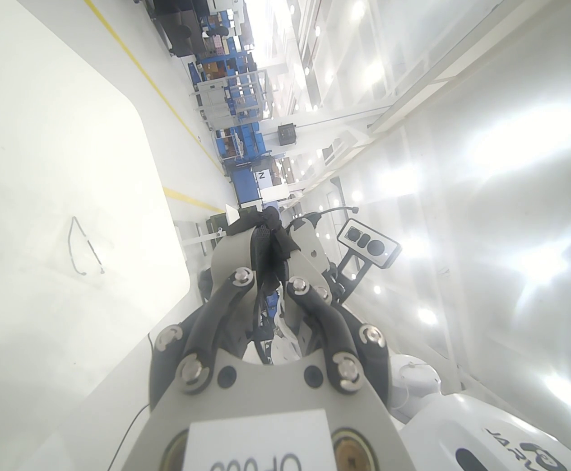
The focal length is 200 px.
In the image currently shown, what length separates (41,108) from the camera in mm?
294

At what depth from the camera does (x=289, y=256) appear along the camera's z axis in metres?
0.115

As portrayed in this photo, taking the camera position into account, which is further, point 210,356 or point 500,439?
point 500,439

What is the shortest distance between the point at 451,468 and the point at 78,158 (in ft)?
2.483

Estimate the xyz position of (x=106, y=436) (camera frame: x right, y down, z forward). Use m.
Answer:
(-0.839, 0.937, 0.906)

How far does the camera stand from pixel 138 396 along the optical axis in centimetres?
113.0

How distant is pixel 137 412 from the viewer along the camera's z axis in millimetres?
1108

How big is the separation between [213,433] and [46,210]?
0.398m

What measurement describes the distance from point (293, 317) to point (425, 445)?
43.2 cm

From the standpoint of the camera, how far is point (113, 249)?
1.218 ft

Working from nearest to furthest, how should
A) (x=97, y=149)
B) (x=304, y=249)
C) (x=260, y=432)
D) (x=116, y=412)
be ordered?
(x=260, y=432) < (x=304, y=249) < (x=97, y=149) < (x=116, y=412)

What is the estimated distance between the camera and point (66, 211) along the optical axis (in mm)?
296

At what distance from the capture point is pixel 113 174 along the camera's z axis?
423 millimetres

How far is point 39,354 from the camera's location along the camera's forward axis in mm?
223

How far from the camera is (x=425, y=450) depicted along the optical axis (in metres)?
0.323

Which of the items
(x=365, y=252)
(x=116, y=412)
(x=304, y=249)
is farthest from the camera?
(x=116, y=412)

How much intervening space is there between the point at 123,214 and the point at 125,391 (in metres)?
1.210

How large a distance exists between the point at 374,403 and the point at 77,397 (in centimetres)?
39.3

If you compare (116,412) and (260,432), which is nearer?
(260,432)

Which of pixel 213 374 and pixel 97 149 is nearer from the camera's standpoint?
pixel 213 374

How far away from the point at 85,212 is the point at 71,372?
24.2 cm

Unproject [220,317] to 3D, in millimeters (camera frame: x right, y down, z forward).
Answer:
(-25, 31, 76)

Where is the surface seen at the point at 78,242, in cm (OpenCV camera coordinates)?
(-33.0, 1.1, 30.3)
